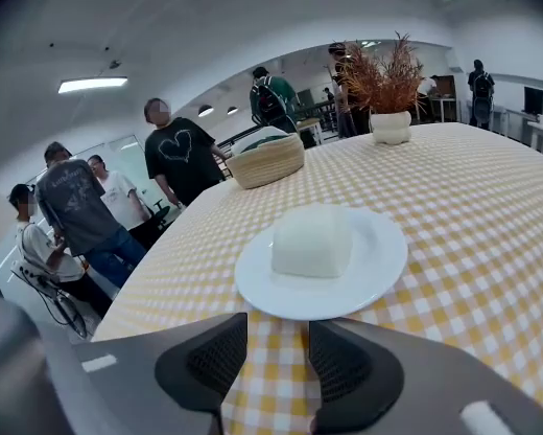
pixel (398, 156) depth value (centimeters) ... 27.2
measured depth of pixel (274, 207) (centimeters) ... 27.4
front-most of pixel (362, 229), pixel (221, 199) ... pixel (362, 229)
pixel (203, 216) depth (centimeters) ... 38.8
